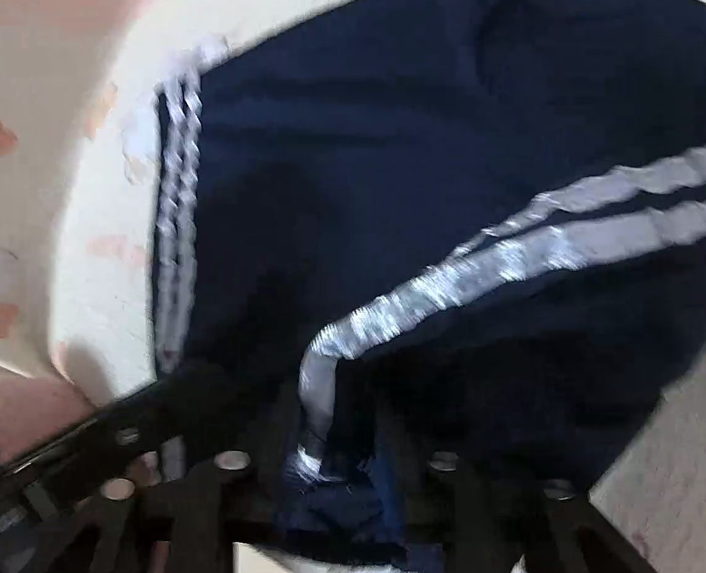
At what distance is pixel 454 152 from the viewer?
14.0cm

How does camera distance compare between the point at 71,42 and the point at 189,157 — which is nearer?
the point at 189,157

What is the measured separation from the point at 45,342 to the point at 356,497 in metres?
0.390

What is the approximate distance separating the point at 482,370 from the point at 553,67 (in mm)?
124

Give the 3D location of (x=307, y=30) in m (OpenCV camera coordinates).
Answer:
(-0.024, -0.150, 0.185)

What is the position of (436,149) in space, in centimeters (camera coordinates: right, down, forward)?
(3.4, -5.5, 14.4)

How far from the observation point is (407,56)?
0.153m

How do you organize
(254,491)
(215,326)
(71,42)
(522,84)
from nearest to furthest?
1. (254,491)
2. (522,84)
3. (215,326)
4. (71,42)

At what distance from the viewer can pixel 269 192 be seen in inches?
7.10

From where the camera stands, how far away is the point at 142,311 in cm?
23.1

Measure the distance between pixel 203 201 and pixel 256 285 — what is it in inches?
2.49

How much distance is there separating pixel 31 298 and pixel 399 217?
0.417 meters

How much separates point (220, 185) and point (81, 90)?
0.339m

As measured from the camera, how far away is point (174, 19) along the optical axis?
0.924 ft

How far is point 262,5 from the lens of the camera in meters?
0.212

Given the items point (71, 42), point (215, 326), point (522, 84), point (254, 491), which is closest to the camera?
point (254, 491)

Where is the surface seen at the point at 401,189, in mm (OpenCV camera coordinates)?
(20, -39, 150)

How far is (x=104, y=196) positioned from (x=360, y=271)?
0.914 ft

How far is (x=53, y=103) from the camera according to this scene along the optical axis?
1.003ft

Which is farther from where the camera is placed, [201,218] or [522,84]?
[201,218]

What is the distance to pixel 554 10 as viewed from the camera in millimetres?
120

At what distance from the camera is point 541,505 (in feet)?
0.217
